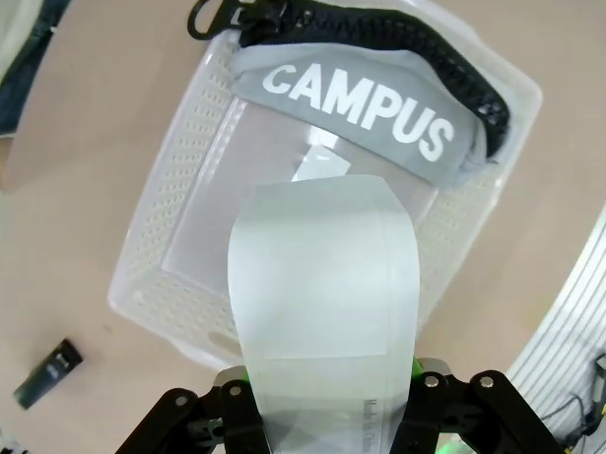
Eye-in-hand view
the spot at pixel column 220, row 257 distance from viewpoint ... 305 mm
the spot at pixel column 575, row 356 observed depth ... 486 mm
distance between the spot at pixel column 469, row 306 and the spot at pixel column 220, row 257 ... 239 mm
farther item, the spot at pixel column 452, row 164 vs the spot at pixel column 469, row 306 ... The spot at pixel column 469, row 306
